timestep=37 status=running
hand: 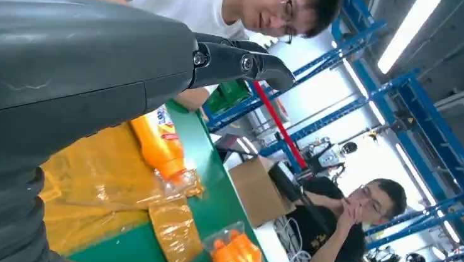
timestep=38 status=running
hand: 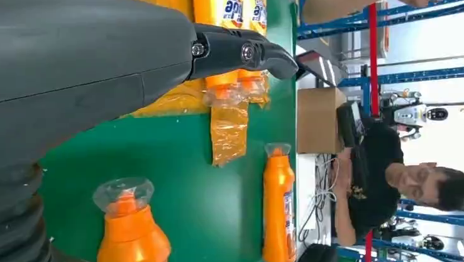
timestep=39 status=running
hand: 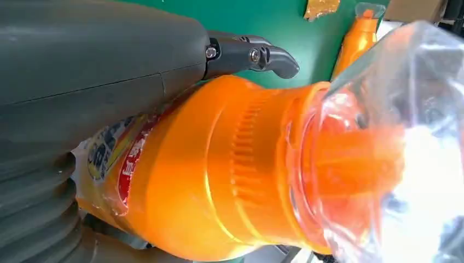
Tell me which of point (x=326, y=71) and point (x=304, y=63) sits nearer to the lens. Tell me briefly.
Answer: Between point (x=326, y=71) and point (x=304, y=63), the lens is nearest to point (x=304, y=63).
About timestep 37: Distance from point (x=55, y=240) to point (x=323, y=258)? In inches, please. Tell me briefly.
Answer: From point (x=323, y=258) to point (x=55, y=240) it is 39.5 inches.
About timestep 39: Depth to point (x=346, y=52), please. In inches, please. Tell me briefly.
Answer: Point (x=346, y=52) has a depth from the camera of 21.8 inches.
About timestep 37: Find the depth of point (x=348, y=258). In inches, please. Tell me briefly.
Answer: The camera sees point (x=348, y=258) at a depth of 46.6 inches.
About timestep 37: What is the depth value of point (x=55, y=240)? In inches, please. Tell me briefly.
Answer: In camera coordinates, point (x=55, y=240) has a depth of 10.9 inches.
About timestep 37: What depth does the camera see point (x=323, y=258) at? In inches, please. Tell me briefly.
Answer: The range from the camera to point (x=323, y=258) is 40.8 inches.
